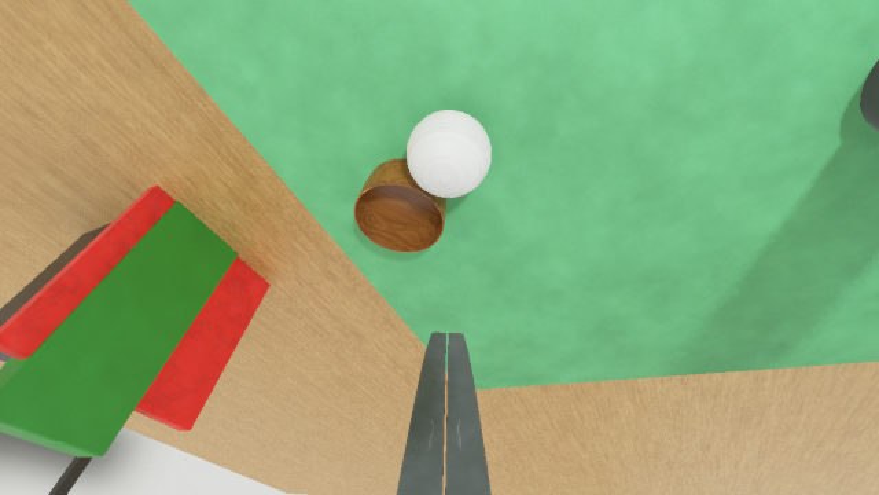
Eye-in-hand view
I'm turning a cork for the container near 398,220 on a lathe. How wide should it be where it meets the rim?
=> 3 inches
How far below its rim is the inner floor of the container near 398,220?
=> 1 inch
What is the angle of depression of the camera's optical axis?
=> 43°
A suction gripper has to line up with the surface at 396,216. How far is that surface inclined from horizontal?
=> 1°
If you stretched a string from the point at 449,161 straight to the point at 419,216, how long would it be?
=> 4 inches
